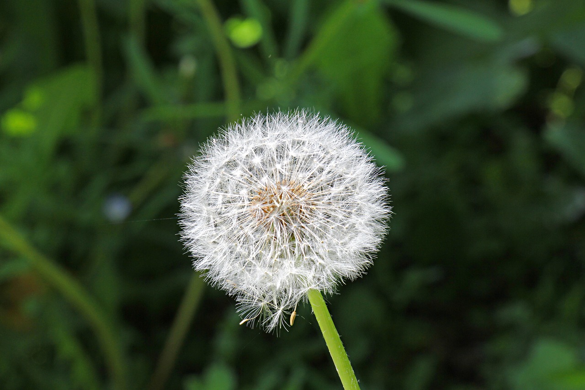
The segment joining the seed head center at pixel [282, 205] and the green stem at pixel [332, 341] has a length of 40 millimetres.
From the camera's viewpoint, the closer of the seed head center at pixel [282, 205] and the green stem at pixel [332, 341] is the green stem.
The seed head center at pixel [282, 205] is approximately 14 millimetres in width.
